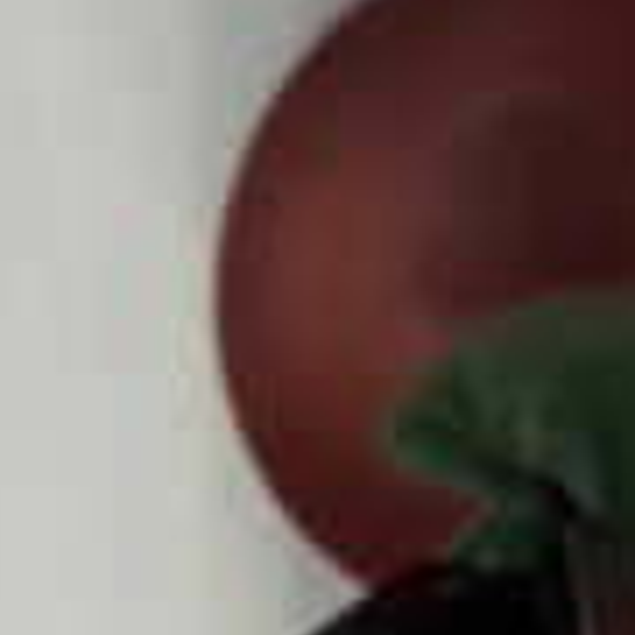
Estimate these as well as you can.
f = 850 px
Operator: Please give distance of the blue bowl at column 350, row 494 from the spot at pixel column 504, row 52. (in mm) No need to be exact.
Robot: I can't spot any blue bowl.
Operator: From this vantage point, how far off is the spot at pixel column 17, row 610? (in mm) No need to be exact.
Robot: 298 millimeters.
Operator: Order the spot at pixel column 24, row 433 and the round reddish-pink bowl at column 546, row 165 by distance to the camera: which is closest?
Robot: The round reddish-pink bowl at column 546, row 165.
